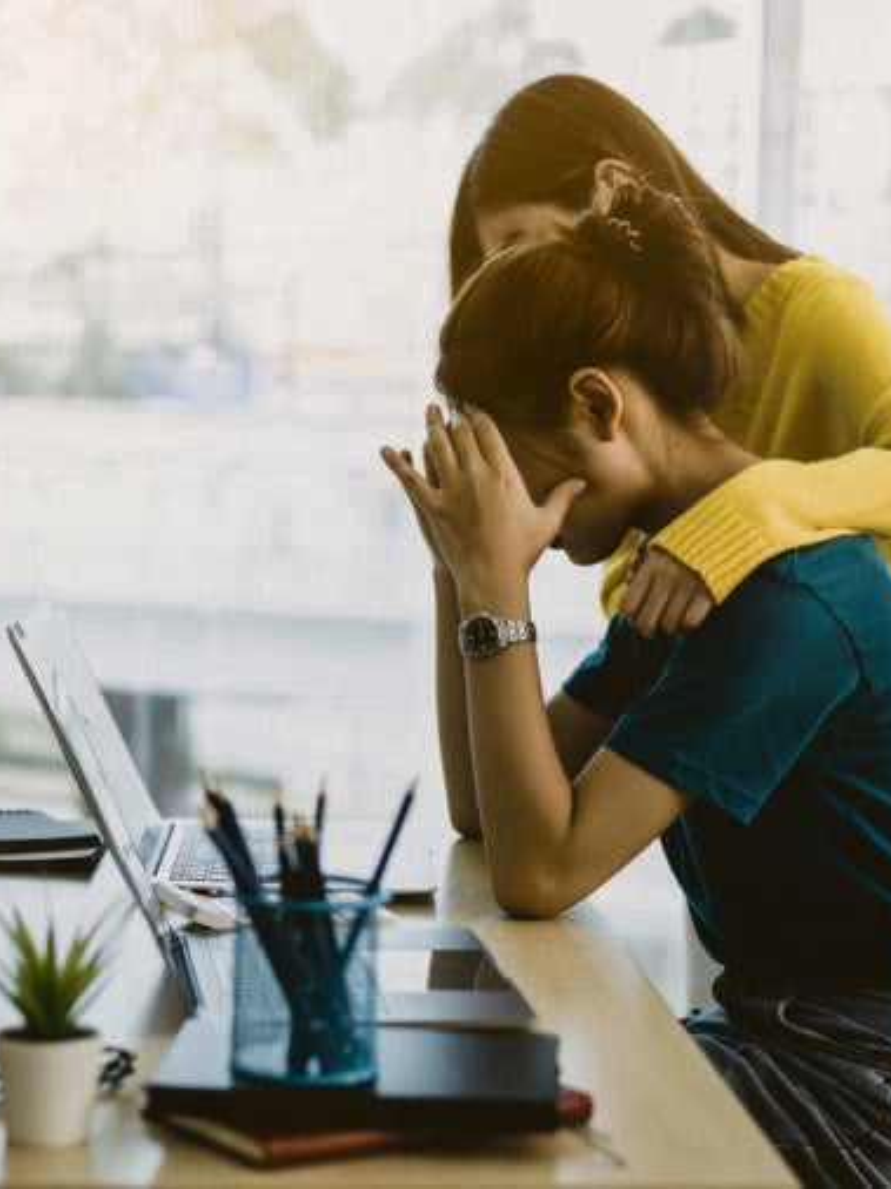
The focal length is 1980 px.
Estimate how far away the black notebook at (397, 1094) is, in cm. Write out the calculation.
Edge pixels: (155, 1068), (561, 1086)
Real size ≈ 22.0 cm
Size in pixels = √((561 − 155)² + (1086 − 1068)²) = 406 px
Distance = focal length × real size ÷ size in pixels = 1980 × 22.0 ÷ 406 = 107.3 cm
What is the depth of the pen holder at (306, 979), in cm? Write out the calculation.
Edge pixels: (305, 899), (305, 1090)
Real size ≈ 10.6 cm
Size in pixels = 1090 − 899 = 191 px
Distance = focal length × real size ÷ size in pixels = 1980 × 10.6 ÷ 191 = 109.9 cm
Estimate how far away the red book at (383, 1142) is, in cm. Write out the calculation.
Edge pixels: (186, 1139), (594, 1114)
Real size ≈ 21.6 cm
Size in pixels = √((594 − 186)² + (1139 − 1114)²) = 409 px
Distance = focal length × real size ÷ size in pixels = 1980 × 21.6 ÷ 409 = 104.6 cm
